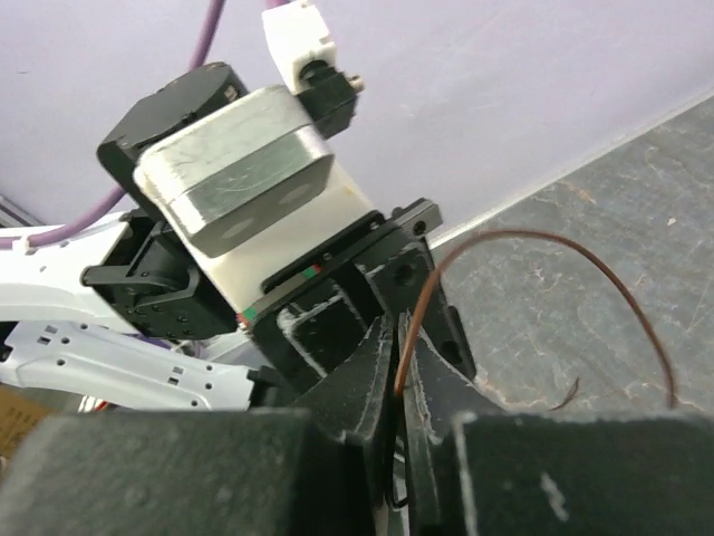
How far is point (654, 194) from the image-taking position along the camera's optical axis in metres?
0.520

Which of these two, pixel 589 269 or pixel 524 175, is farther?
pixel 524 175

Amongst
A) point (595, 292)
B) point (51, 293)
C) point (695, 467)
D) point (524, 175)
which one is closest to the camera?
point (695, 467)

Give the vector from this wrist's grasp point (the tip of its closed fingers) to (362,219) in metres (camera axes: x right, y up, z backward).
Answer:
(-0.010, 0.035, -0.021)

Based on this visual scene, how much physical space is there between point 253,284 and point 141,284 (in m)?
0.124

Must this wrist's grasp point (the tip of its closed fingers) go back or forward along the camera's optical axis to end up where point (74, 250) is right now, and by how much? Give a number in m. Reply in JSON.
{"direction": "forward", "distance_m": 0.152}

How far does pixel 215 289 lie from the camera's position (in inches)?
10.17

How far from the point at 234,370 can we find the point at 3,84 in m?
0.413

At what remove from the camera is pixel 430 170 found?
67.7 cm

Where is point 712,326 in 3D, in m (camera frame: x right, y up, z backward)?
(0.318, -0.052, -0.401)

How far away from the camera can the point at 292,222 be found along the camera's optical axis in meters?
0.166

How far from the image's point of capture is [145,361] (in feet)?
1.412

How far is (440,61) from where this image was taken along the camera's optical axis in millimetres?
580

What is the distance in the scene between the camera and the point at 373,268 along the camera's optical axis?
15.4 centimetres

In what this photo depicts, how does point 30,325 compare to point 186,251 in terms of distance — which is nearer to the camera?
point 186,251

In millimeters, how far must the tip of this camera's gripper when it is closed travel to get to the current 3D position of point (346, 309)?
17

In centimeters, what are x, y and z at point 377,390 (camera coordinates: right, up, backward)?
(0.4, -2.2, -8.8)

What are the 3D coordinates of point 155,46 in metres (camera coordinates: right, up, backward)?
(-0.218, 0.242, -0.544)

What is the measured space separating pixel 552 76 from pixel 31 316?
1.989 ft

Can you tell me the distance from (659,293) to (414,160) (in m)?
0.353

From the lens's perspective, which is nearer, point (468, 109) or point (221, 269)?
point (221, 269)

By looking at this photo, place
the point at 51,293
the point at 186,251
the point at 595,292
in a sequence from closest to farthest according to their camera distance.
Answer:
the point at 186,251, the point at 51,293, the point at 595,292

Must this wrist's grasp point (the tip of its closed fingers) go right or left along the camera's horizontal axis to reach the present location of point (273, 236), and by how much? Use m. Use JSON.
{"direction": "left", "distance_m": 0.040}

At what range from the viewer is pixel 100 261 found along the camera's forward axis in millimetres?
288

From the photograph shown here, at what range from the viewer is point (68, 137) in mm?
602

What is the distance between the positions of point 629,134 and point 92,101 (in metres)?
0.660

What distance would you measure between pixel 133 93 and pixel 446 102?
1.227 ft
